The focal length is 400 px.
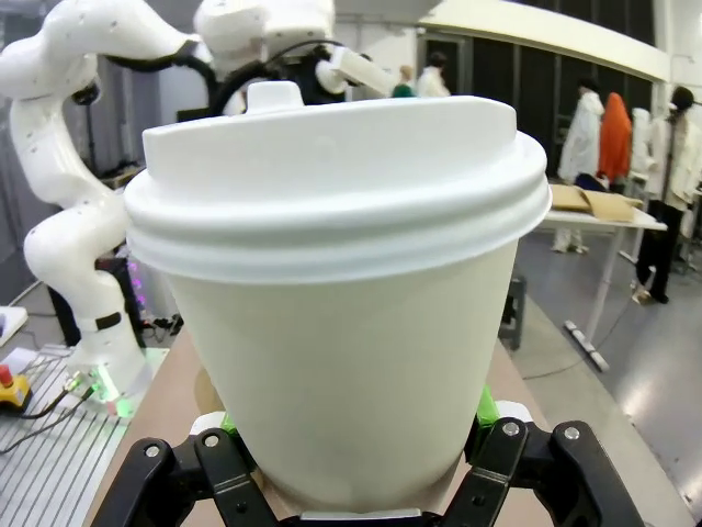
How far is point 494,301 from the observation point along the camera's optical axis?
0.072 metres

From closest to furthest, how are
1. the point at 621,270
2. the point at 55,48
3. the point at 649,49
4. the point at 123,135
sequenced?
the point at 55,48 → the point at 621,270 → the point at 123,135 → the point at 649,49

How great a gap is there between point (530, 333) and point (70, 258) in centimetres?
255.4

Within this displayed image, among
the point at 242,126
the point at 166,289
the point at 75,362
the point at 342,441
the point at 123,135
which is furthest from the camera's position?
the point at 123,135

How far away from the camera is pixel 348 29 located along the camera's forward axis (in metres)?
5.450

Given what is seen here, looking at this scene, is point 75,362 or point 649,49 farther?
point 649,49

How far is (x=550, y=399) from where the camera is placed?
1864 millimetres

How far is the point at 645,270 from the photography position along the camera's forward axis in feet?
9.729

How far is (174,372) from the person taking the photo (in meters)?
0.600

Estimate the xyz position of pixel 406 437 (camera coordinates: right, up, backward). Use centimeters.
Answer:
(1.2, -3.5, -7.9)

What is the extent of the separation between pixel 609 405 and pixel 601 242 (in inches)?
118.32

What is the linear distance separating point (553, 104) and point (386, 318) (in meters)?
6.990

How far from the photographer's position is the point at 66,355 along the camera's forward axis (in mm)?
826

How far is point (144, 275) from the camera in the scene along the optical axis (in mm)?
2178

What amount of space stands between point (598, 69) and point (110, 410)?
7532 mm

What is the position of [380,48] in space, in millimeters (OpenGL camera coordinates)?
(469, 3501, -5571)

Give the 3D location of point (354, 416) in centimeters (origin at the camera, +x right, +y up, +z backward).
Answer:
(0.1, -2.7, -7.3)

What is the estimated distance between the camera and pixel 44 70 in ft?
1.461

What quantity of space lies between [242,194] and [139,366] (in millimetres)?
827

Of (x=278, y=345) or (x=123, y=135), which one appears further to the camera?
(x=123, y=135)

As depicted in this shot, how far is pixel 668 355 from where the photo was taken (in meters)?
2.104

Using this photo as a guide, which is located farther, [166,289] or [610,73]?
[610,73]

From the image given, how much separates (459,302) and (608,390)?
7.962ft
